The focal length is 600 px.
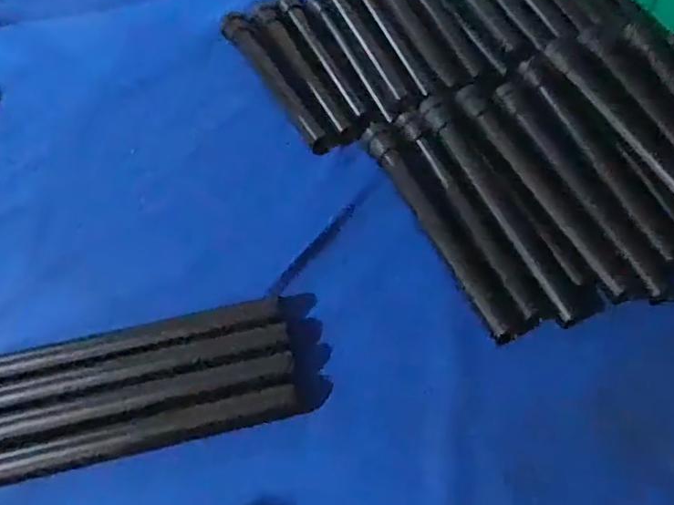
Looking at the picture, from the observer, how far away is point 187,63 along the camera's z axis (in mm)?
732

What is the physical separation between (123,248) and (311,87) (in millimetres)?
262

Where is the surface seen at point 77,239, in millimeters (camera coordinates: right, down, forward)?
(-229, -15, 583)

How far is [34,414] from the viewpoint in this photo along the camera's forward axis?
19.13 inches

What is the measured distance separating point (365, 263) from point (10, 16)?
26.62 inches

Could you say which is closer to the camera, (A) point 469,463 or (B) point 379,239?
(A) point 469,463

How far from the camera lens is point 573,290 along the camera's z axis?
0.467m

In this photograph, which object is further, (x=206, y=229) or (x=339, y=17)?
(x=339, y=17)

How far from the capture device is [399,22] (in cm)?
68.3

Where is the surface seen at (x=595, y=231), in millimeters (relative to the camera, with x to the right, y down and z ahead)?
(221, -18, 488)

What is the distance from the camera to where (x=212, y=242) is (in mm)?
567

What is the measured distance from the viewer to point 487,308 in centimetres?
48.0

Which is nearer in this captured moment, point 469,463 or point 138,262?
point 469,463

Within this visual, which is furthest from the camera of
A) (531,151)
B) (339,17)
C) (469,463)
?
(339,17)

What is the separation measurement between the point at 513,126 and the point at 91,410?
0.425 metres

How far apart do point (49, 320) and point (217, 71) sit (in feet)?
1.085

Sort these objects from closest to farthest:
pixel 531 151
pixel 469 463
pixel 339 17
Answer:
1. pixel 469 463
2. pixel 531 151
3. pixel 339 17

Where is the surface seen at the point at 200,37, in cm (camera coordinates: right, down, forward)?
(-16.4, -26.8, 75.7)

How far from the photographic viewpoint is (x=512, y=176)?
0.534 meters

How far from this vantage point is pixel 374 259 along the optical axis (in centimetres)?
53.3

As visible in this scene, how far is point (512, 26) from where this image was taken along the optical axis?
2.047 feet

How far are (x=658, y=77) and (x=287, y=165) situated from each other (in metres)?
0.370

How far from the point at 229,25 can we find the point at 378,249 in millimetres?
393
